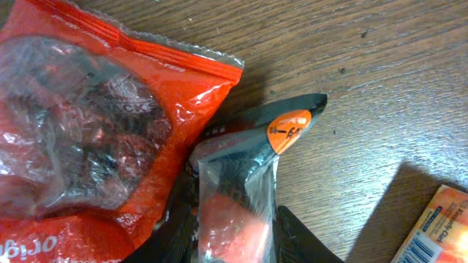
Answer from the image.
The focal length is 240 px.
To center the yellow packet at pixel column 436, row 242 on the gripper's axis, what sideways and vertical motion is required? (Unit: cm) 9.4 centimetres right / 2.1 centimetres down.
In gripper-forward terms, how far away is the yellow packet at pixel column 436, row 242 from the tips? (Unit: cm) 0.6 centimetres.
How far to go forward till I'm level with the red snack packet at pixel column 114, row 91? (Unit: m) 0.017 metres.
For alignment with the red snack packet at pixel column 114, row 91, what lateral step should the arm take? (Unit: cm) 4.5 centimetres left.
